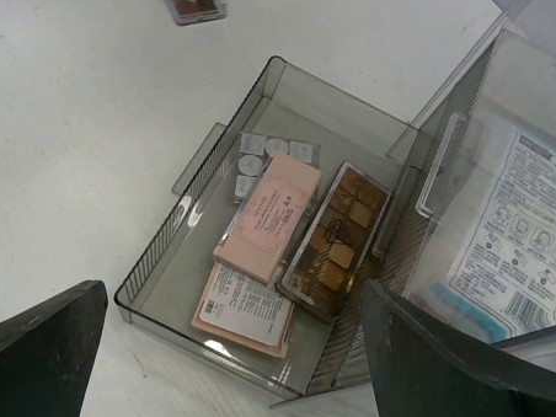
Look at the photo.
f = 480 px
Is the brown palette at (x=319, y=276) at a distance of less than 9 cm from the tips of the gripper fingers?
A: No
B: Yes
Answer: A
